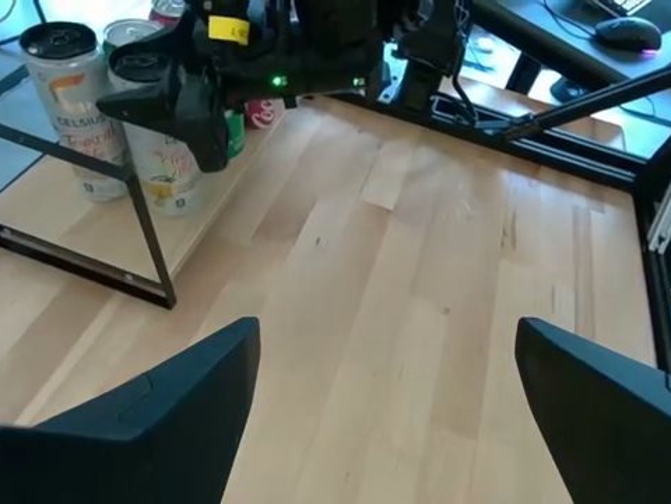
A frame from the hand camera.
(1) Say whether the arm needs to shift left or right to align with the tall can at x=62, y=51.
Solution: left
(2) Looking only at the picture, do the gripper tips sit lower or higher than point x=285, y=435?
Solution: higher
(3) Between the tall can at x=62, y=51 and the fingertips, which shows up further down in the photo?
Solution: the fingertips
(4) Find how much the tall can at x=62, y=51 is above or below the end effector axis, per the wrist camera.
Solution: 86 mm up
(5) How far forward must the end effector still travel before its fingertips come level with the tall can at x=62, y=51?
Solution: about 275 mm
